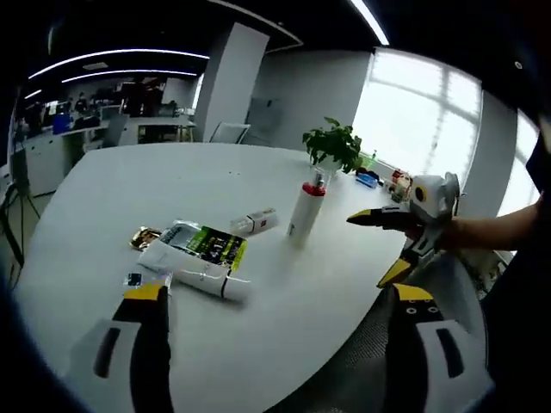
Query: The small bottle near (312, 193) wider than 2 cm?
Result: Yes
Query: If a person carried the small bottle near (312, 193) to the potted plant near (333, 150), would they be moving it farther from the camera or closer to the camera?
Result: Farther
